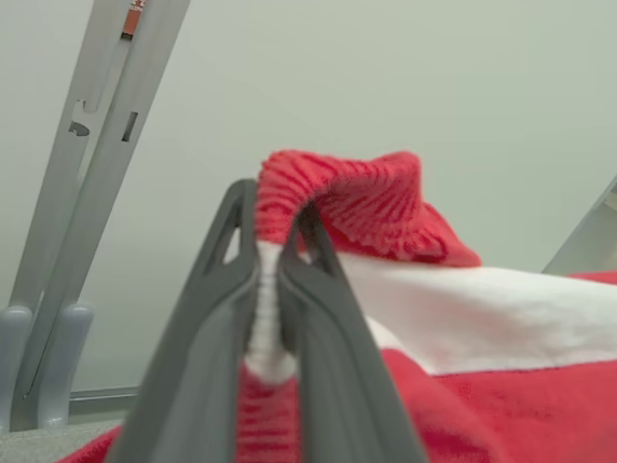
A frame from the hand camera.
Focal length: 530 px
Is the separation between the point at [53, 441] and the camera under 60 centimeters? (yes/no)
Yes
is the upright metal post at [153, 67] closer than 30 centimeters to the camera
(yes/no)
No
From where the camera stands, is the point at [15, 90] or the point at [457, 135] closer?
point at [15, 90]
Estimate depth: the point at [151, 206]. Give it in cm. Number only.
58.6
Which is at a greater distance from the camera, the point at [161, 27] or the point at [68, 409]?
point at [68, 409]
